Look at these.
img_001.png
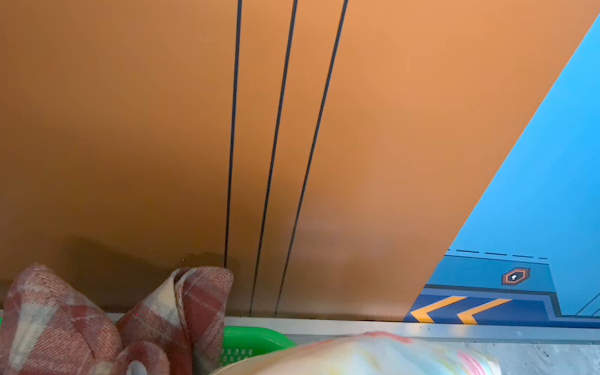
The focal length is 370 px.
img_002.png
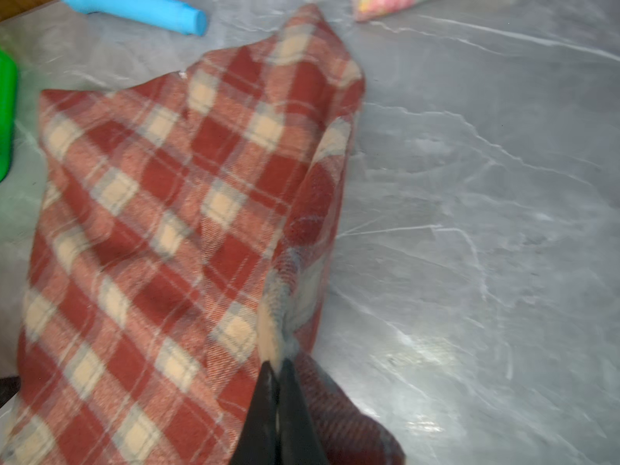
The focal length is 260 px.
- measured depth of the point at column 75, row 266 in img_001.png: 18.5 in
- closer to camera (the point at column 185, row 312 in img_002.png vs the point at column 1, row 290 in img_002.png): The point at column 185, row 312 in img_002.png
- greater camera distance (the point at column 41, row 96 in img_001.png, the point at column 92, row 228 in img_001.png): The point at column 92, row 228 in img_001.png
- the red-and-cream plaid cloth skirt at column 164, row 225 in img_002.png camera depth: 10.7 in
